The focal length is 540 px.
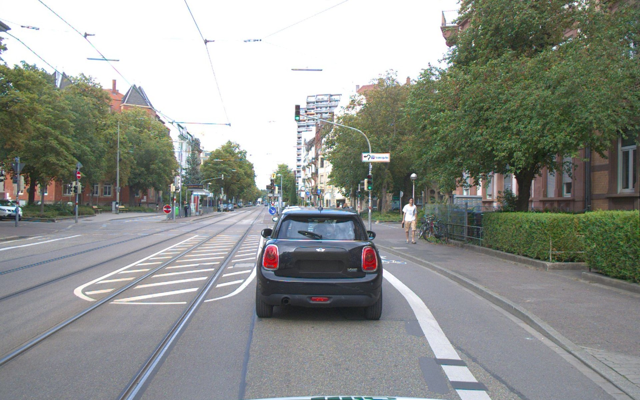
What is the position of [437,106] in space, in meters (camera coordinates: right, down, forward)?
(3.36, -2.56, 16.12)

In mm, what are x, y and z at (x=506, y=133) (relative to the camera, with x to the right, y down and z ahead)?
(4620, -1524, 13703)

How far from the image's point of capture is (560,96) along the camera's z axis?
41.7 ft

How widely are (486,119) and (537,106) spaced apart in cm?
154

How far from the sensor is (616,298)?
8.54m

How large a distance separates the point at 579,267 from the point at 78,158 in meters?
53.5

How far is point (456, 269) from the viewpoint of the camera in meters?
12.5

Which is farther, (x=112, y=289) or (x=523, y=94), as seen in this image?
(x=523, y=94)

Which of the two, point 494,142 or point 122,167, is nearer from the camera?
point 494,142

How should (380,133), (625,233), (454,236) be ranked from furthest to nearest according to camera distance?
(380,133), (454,236), (625,233)

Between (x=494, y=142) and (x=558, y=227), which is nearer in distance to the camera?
(x=558, y=227)

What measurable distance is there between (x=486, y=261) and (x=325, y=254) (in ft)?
28.7

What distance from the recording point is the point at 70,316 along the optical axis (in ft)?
24.4

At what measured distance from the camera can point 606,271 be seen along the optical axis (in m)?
9.89

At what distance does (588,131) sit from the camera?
12977 mm

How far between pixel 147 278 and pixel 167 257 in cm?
442

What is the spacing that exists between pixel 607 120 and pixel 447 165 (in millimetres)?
4522

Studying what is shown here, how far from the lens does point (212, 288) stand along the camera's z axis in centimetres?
996

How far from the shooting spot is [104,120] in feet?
229

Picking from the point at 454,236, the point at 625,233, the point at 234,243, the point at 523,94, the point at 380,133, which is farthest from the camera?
the point at 380,133

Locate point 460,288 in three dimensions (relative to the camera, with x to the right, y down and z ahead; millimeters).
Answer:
(2568, 1665, 10213)

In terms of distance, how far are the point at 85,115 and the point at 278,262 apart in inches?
2236

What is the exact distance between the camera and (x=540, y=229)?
41.5 feet
